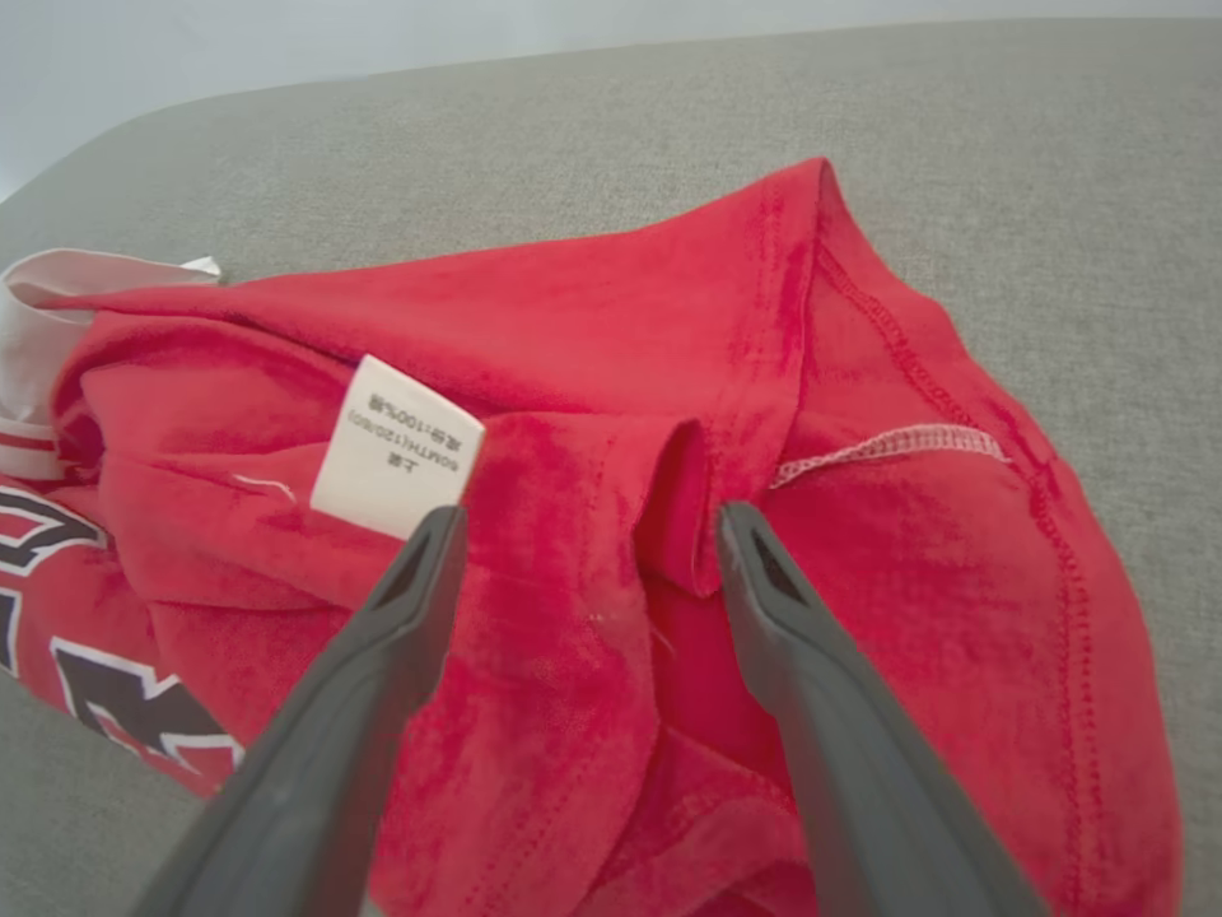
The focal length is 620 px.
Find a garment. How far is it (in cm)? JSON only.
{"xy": [699, 361], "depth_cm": 16.8}
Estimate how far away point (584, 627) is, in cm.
11.8
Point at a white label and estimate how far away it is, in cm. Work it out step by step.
Location: (405, 441)
Opposite edges: (372, 529), (425, 386)
Apparent span = sqrt((425 - 372)**2 + (529 - 386)**2) = 153 px
Physical span ~ 3.0 cm
Distance = focal length * physical span / apparent span = 620 * 3.0 / 153 = 12.2 cm
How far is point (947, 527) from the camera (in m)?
0.127
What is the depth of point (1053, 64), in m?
0.242
